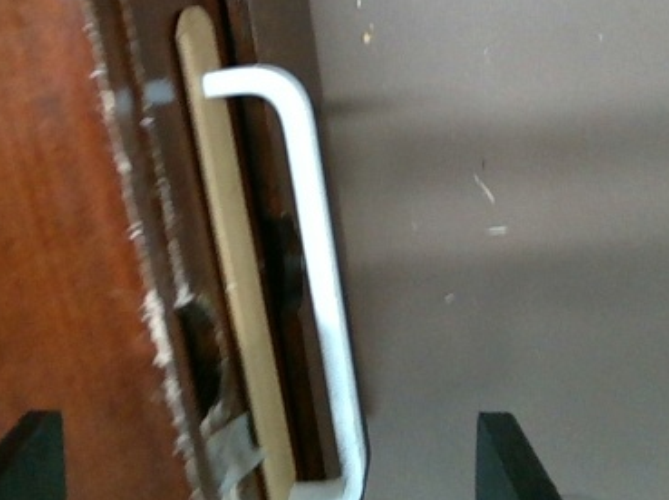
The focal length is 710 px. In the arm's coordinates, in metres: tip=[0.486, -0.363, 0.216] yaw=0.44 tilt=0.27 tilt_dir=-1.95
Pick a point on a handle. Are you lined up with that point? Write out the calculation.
Handle: at (319, 285)
Where the gripper would land: (325, 298)
Error right in the picture ~ -0.002 m
Error up in the picture ~ 0.004 m
Picture right, in the arm's axes = (cos(yaw), sin(yaw)) = (cos(0.44), sin(0.44)) = (0.905, 0.426)
Picture up, in the arm's axes = (-sin(yaw), cos(yaw)) = (-0.426, 0.905)
Move = error right * picture right + error up * picture up = -0.002 * (0.905, 0.426) + 0.004 * (-0.426, 0.905) = (-0.004, 0.003) m
Target = tip + move = (0.486, -0.363) + (-0.004, 0.003) = (0.482, -0.360) m
Length of the move = sqrt((-0.004)**2 + 0.003**2) = 0.005 m
Lined up (within 0.02 m)? 0.005 < 0.02, so yes
